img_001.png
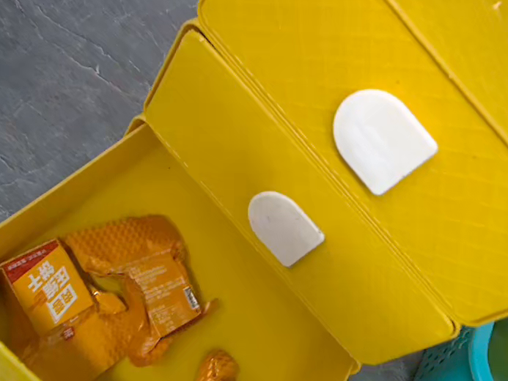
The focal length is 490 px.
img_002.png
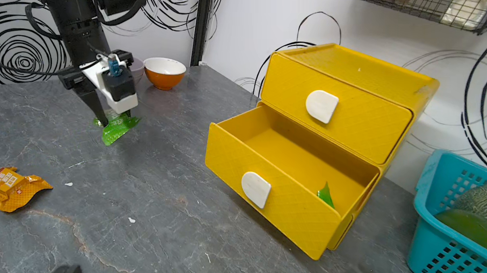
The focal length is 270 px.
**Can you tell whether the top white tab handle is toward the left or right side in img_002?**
right

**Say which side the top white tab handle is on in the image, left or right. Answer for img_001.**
right

